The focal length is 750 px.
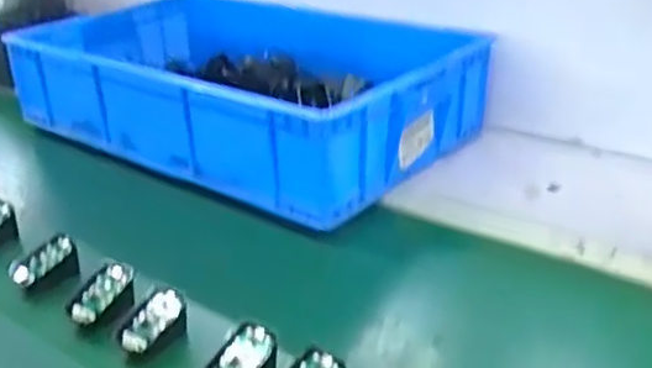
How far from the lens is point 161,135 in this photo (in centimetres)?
99.3

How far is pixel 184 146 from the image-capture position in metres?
0.954

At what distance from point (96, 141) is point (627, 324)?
30.53 inches

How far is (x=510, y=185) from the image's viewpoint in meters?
0.957

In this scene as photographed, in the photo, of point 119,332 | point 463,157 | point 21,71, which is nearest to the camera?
point 119,332

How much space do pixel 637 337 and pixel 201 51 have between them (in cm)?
91.9

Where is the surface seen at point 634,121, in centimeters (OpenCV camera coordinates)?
(42.5, -8.6, 106.1)

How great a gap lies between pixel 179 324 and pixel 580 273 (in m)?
0.460

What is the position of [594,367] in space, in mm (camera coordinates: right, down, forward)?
(313, 214, 898)

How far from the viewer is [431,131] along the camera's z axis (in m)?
0.978

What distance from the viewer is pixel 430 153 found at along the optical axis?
990 mm

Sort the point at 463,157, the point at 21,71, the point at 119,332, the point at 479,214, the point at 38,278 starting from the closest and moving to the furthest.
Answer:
the point at 119,332 < the point at 38,278 < the point at 479,214 < the point at 463,157 < the point at 21,71

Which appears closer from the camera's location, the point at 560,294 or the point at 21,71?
the point at 560,294

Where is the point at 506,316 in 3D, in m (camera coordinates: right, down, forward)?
(0.221, 0.162, 0.934)

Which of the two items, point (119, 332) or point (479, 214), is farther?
point (479, 214)

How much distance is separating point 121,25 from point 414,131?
0.673 m

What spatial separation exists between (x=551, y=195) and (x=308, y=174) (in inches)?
12.27

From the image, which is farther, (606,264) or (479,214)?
(479,214)

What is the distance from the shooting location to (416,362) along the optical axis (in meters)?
0.674

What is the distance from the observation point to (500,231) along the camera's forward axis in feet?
2.838

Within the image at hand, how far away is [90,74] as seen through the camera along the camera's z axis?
3.442ft

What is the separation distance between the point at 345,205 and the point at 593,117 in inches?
17.12

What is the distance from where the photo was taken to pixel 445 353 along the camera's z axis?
0.947m
